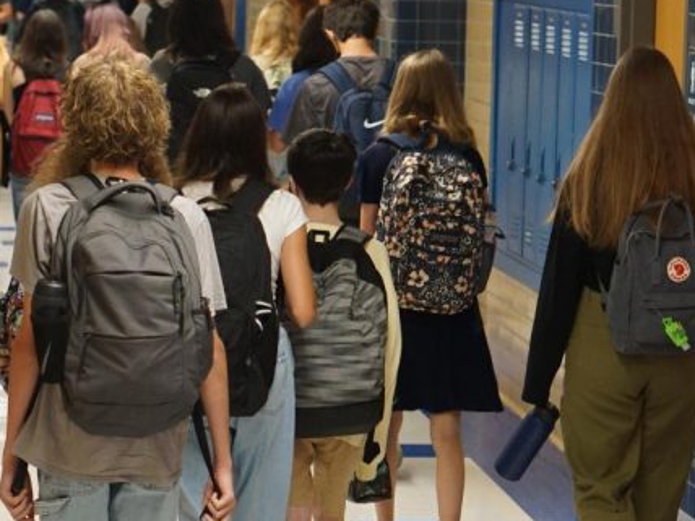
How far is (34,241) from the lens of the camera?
3.96m

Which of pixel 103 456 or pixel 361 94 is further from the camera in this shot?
pixel 361 94

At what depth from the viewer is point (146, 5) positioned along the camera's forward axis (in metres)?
13.6

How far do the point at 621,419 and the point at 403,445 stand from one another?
8.09ft

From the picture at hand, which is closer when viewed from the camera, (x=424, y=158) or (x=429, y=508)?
(x=424, y=158)

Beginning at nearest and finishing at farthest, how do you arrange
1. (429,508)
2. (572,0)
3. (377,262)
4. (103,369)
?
(103,369), (377,262), (429,508), (572,0)

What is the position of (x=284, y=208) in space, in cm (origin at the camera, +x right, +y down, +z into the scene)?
(-14, -12, 465)

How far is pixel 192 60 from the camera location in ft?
25.5

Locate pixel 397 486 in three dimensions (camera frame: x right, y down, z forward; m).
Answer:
(0.17, 0.78, 7.13)

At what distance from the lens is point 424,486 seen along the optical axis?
7186 millimetres

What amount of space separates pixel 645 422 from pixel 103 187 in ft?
6.41

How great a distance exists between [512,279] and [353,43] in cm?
243

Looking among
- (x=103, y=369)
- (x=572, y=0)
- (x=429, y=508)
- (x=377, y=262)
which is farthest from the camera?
(x=572, y=0)

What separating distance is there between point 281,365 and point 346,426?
361mm

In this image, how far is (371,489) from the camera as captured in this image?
5287 millimetres

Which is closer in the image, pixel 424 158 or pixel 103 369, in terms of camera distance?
pixel 103 369

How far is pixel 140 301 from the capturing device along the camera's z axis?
151 inches

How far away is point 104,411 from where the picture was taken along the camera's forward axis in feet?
12.6

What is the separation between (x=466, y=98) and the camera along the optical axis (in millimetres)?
10950

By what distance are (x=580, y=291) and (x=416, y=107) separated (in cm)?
79

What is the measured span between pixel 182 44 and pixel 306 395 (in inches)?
126

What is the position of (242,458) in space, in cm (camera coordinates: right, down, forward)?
(-24, 45, 464)

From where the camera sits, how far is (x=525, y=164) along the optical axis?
9.55m
